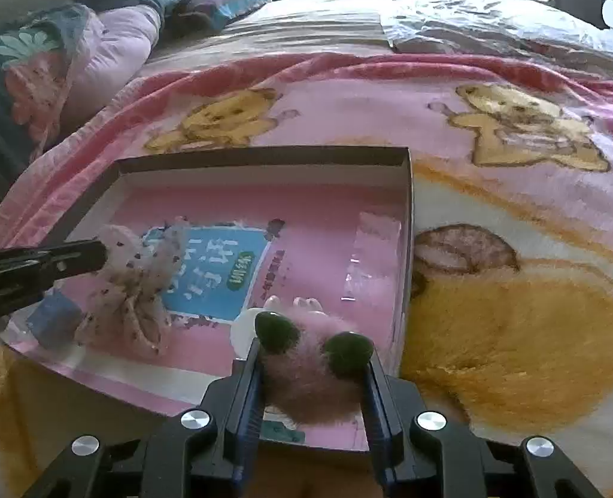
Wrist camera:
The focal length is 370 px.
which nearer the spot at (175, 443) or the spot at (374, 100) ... the spot at (175, 443)
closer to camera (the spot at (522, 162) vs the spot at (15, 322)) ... the spot at (15, 322)
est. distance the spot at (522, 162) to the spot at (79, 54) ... 64.1 centimetres
